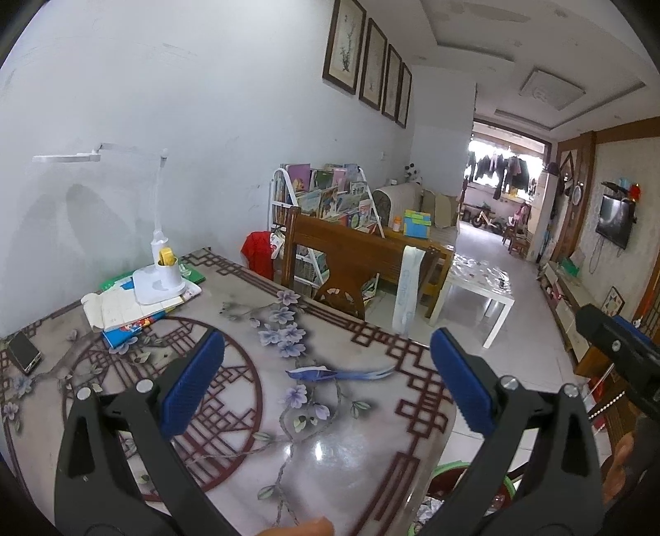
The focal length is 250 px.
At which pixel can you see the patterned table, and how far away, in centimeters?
(330, 445), 30.8 centimeters

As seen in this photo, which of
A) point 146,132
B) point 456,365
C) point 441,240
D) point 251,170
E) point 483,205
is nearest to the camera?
point 456,365

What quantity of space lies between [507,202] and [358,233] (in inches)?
213.85

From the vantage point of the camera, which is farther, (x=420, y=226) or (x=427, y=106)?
(x=427, y=106)

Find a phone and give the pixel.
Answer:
(22, 351)

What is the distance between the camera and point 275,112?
97.7 cm

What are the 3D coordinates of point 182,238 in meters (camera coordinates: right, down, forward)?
(-0.518, -0.070, 0.796)

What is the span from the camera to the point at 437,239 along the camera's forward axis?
99.63 inches

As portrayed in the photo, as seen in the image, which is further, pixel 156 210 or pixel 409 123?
pixel 409 123

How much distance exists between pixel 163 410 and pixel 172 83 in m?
0.871

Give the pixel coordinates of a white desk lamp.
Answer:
(159, 271)

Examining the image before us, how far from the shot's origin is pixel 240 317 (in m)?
0.564

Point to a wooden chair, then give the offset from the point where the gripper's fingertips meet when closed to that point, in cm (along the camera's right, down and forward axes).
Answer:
(330, 264), offset (0.6, -2.1, 55.0)

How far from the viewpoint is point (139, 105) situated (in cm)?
47.6

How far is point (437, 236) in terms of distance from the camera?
2624 mm

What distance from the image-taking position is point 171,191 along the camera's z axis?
0.698 meters

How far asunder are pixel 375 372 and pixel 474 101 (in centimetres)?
344.8

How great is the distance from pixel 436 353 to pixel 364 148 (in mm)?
2011

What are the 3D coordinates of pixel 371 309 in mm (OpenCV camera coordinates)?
(333, 389, 1908)

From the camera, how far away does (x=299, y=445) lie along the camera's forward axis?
301mm

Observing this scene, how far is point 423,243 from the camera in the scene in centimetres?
172.6
